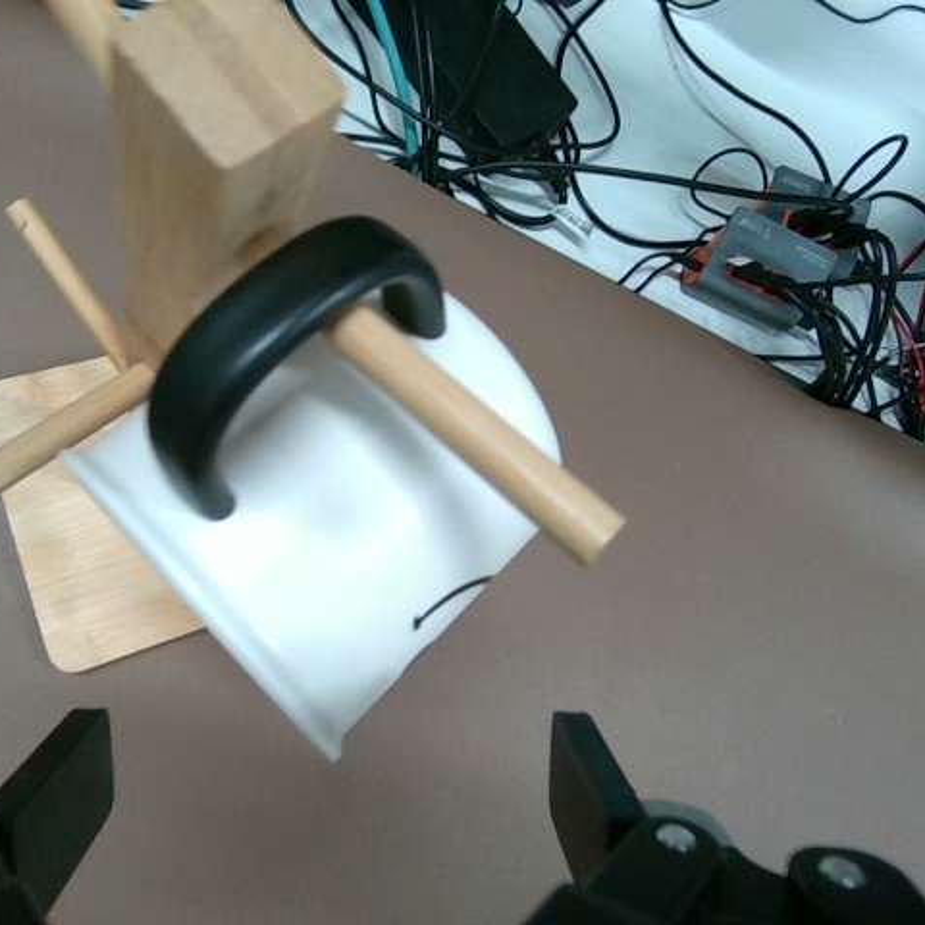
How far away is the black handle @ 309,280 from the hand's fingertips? 0.103 metres
